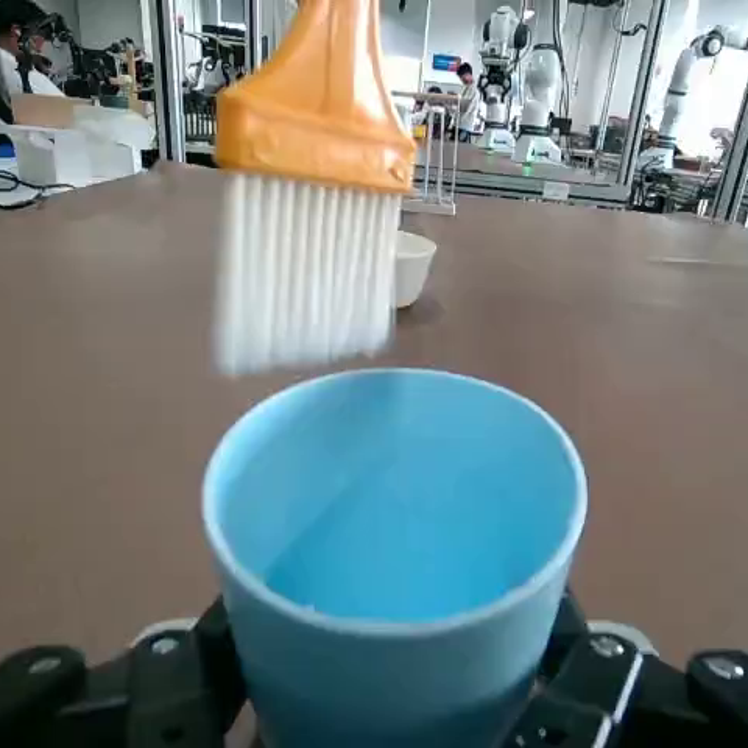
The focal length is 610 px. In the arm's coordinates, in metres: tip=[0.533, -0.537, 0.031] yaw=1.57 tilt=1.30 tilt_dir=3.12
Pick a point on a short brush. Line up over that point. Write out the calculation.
Short brush: pixel (314, 178)
Going straight down, the gripper lands at: (405, 578)
Offset right in the picture ≈ -0.026 m
Offset up in the picture ≈ 0.008 m
Picture right, in the arm's axes = (cos(yaw), sin(yaw)) = (cos(1.57), sin(1.57)) = (0.001, 1.000)
Picture up, in the arm's axes = (-sin(yaw), cos(yaw)) = (-1.000, 0.001)
Move = offset right × picture right + offset up × picture up = -0.026 × (0.001, 1.000) + 0.008 × (-1.000, 0.001) = (-0.008, -0.026) m
Goal = tip + move = (0.533, -0.537) + (-0.008, -0.026) = (0.525, -0.563) m
Length of the move = √((-0.008)² + (-0.026)²) = 0.027 m
Lined up before moving (within 0.02 m)? 0.027 ≥ 0.02, so no
